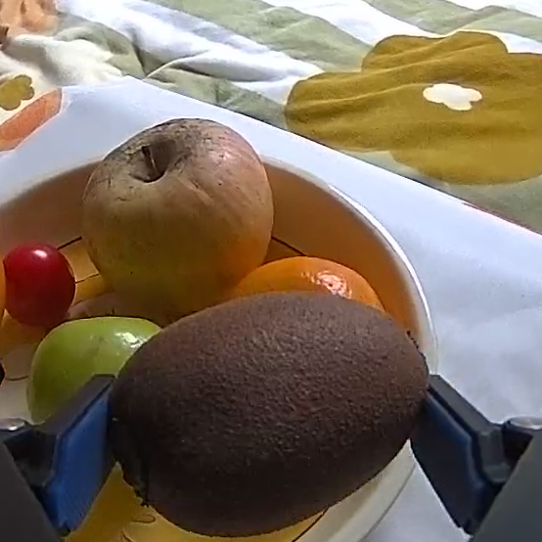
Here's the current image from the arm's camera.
Q1. Which of the glossy red fruit at column 37, row 270 or the kiwi sits with a smaller gap to the image's upper border?
A1. the glossy red fruit

Q2. Suppose the image were accidentally flipped horizontally. Would the kiwi then show up to the left or right of the green fruit at column 97, row 345?
A2. left

Q3. If a detector's box for the kiwi landed squarely on the glossy red fruit at column 37, row 270, is the box displaced to the left or right of where it belongs?
A3. left

Q4. Taking the top-left corner as the origin, which would have the maximum y pixel coordinate, the glossy red fruit at column 37, row 270 or the kiwi?
A4. the kiwi

Q5. In 'the glossy red fruit at column 37, row 270 is ___ the camera than the kiwi', which phrase, closer to or farther from, would make the sentence right?
A5. farther from

Q6. A rangefinder aimed at the glossy red fruit at column 37, row 270 accidentally measured the kiwi instead. Is the resulting reading for the glossy red fruit at column 37, row 270 too low or too high?
A6. too low

